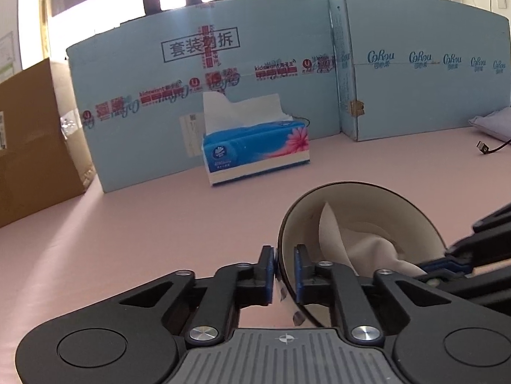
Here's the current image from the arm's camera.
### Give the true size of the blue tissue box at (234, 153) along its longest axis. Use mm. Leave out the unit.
155

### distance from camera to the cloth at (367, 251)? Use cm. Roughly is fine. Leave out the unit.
17

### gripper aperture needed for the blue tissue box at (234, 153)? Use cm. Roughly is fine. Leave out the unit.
7

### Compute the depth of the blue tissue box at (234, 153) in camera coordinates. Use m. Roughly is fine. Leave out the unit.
0.38

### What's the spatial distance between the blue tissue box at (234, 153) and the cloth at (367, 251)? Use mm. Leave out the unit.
263

